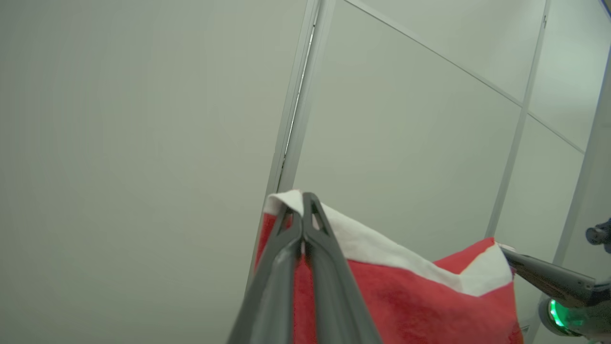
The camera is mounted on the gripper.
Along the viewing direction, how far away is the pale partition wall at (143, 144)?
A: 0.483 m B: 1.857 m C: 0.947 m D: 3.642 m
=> A
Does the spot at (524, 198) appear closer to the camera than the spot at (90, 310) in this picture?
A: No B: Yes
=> A
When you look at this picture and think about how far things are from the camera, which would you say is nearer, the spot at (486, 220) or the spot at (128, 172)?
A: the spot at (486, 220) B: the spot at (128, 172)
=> B
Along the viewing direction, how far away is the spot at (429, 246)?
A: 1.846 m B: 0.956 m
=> B
